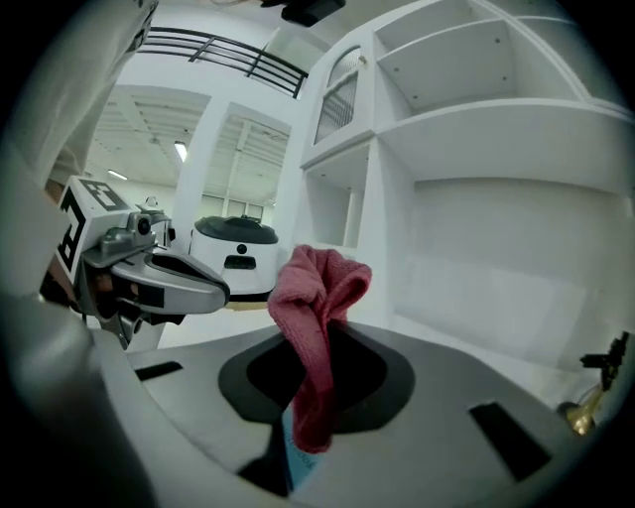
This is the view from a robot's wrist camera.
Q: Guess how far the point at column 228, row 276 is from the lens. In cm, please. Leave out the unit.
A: 71.0
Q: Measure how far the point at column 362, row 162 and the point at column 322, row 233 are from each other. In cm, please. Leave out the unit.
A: 28.5
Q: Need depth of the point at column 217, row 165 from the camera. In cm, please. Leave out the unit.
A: 292.7
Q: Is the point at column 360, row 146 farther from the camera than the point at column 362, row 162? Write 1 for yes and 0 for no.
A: 0
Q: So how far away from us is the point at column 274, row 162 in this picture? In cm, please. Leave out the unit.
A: 297.6
